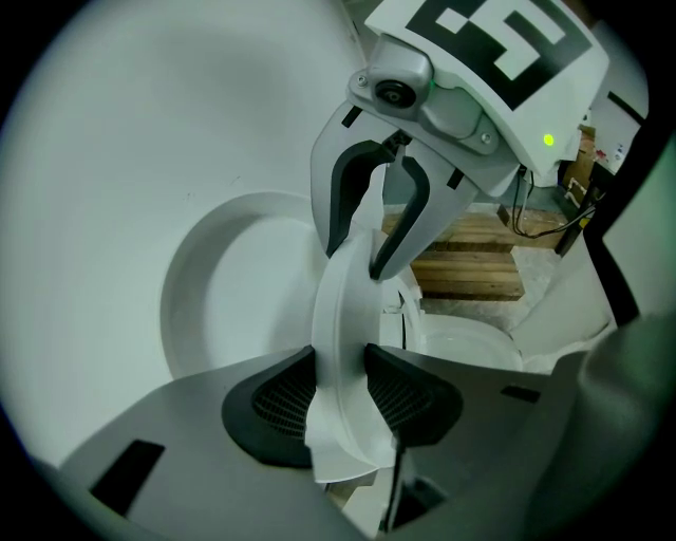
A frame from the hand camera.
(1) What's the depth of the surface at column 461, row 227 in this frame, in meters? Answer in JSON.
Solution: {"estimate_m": 1.008}
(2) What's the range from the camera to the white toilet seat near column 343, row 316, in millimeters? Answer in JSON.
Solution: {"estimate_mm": 99}
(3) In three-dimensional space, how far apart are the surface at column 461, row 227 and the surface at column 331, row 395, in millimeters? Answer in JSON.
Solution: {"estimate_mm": 1350}
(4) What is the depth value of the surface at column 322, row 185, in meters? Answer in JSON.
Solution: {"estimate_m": 0.099}
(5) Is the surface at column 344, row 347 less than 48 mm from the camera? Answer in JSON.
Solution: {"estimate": false}
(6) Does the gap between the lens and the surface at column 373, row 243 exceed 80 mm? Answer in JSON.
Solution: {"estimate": true}
